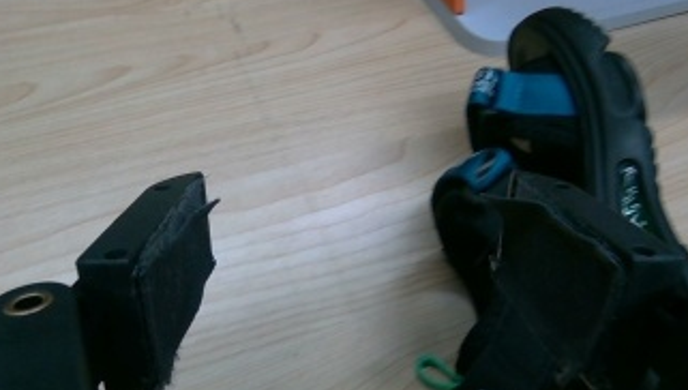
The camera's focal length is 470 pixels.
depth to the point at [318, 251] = 21 cm.
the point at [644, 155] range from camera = 18 cm.
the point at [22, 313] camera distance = 7 cm.
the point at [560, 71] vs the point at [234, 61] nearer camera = The point at [560, 71].
